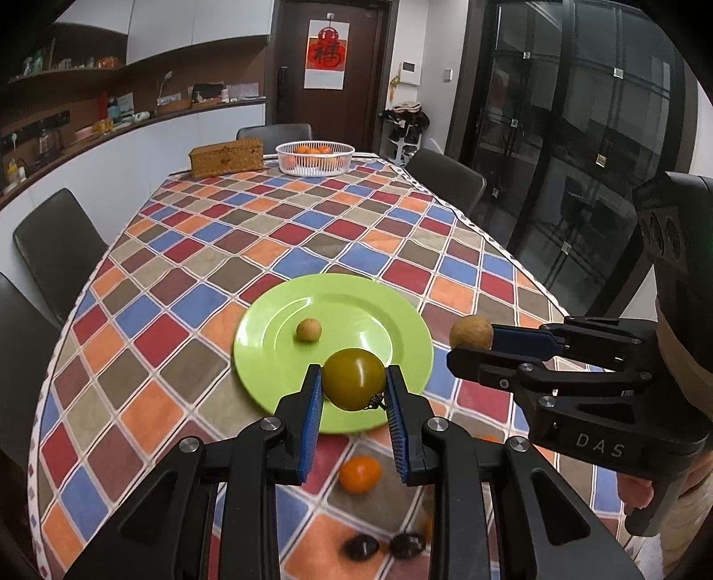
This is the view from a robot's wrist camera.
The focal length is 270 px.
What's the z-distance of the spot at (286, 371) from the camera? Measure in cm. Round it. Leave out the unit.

28

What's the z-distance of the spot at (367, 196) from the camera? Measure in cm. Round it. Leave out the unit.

67

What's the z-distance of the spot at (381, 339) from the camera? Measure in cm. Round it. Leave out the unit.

32

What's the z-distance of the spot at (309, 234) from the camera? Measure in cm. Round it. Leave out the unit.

50

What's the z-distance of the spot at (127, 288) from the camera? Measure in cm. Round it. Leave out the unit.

34

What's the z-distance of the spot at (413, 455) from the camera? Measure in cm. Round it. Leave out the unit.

7

